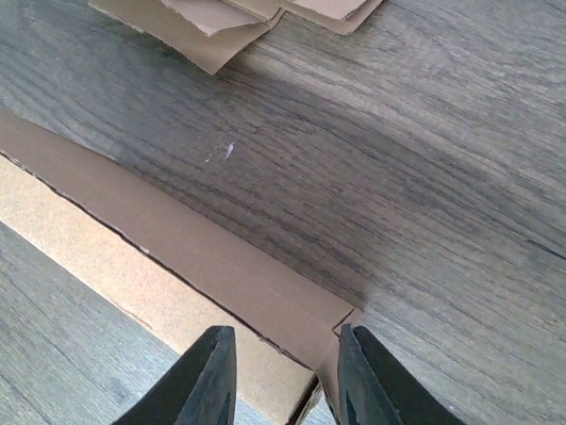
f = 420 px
[request] Can you tell if the surface at (112, 284) is closer to the camera than the surface at (513, 47)?
[reply] Yes.
[request] I'd like the distance from the camera to the surface at (10, 192). Measure in cm.
[reply] ~14.9cm.
[request] Which is further off, the surface at (283, 93) or the surface at (276, 399)?
[reply] The surface at (283, 93).
[request] dist the surface at (199, 321) to the surface at (513, 47)? Measure in cm.
[reply] ~24.9cm.
[request] Need depth of the surface at (254, 326) from the camera. Measure in cm.
[reply] ~11.8cm.
[request] What's the camera's distance to the surface at (199, 321)? Measure in cm.
[reply] ~12.0cm.
